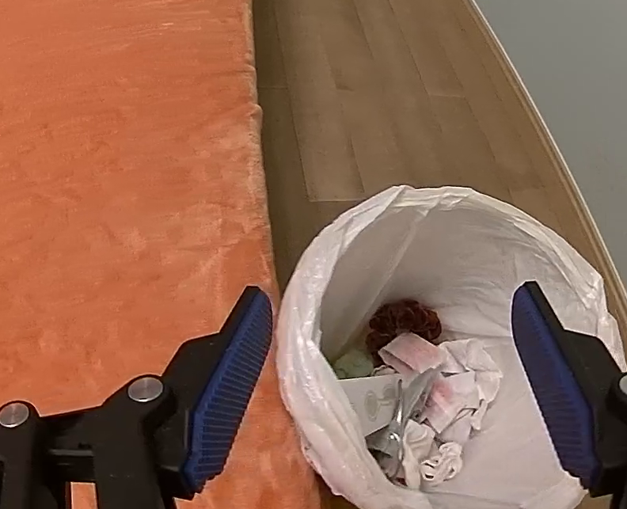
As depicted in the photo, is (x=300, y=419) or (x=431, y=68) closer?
(x=300, y=419)

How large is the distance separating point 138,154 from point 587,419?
34.6cm

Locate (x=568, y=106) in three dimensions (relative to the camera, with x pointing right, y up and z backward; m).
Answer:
(0.609, 0.342, -1.016)

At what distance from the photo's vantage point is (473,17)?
4.271 ft

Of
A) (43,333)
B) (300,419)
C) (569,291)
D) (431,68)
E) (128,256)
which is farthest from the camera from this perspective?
(431,68)

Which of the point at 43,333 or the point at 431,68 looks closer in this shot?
the point at 43,333

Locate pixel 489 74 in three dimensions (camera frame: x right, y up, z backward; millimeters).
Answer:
(496, 505, -1248)

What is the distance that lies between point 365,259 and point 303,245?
21.61 inches

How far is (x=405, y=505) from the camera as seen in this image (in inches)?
9.45

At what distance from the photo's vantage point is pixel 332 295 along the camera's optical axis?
375 millimetres

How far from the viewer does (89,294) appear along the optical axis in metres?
0.296

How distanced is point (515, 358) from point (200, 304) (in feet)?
0.946

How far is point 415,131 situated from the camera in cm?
109.5

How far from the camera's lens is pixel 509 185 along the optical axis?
1080 mm

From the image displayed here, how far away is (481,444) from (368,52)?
41.24 inches

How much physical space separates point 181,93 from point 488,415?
406mm

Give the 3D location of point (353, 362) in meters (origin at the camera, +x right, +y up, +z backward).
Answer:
(0.038, -0.111, -0.490)

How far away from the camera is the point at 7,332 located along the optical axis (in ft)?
0.889

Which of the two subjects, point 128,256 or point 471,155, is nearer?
point 128,256

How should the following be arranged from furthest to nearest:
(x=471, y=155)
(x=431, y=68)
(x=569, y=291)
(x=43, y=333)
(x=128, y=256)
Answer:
(x=431, y=68)
(x=471, y=155)
(x=569, y=291)
(x=128, y=256)
(x=43, y=333)

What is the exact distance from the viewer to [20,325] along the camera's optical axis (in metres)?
0.275

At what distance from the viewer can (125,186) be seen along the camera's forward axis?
336mm

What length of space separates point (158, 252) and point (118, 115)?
4.99 inches
